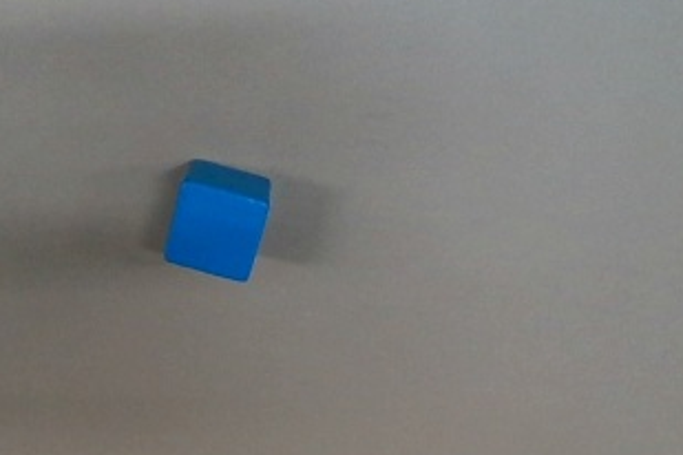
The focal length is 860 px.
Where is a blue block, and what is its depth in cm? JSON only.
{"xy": [222, 204], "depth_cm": 46.9}
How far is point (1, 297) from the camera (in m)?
0.55
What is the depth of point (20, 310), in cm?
55.5
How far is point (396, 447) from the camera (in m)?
0.58
